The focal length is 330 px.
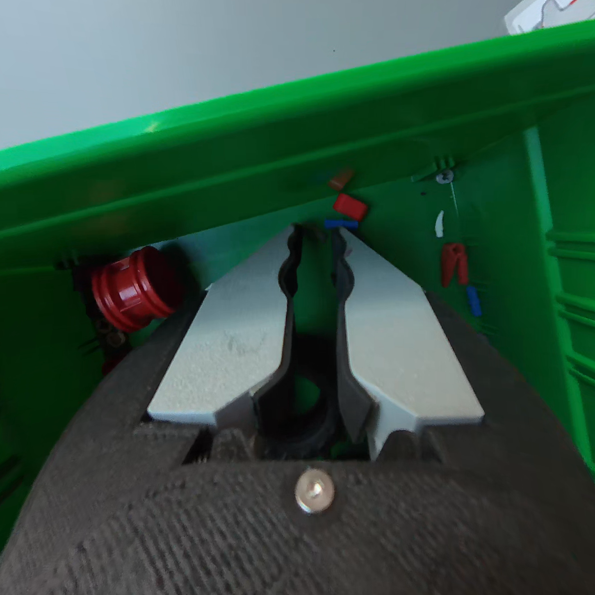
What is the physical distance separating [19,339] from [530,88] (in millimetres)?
175

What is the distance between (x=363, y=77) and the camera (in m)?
0.053

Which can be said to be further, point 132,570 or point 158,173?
point 158,173

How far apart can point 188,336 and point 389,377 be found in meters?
0.049

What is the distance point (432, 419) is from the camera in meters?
0.065

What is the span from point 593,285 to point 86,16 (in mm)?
222

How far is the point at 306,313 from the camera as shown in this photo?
0.547 ft

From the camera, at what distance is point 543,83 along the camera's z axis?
0.219 feet

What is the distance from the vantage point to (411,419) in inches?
2.57

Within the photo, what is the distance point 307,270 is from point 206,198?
0.074 meters

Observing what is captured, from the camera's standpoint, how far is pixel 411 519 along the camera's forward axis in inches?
1.97

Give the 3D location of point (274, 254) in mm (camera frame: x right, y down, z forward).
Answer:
(-7, -15, 110)

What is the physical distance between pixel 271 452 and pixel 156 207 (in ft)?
0.367

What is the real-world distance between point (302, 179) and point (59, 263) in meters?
0.106

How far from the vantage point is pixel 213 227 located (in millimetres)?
154

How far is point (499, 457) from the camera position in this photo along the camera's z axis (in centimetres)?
5.9

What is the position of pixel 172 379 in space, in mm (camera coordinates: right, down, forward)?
(-26, 17, 75)

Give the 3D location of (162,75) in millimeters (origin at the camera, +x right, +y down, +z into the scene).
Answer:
(-60, -99, 140)

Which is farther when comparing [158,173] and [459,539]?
[158,173]

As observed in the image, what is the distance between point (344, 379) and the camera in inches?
2.92
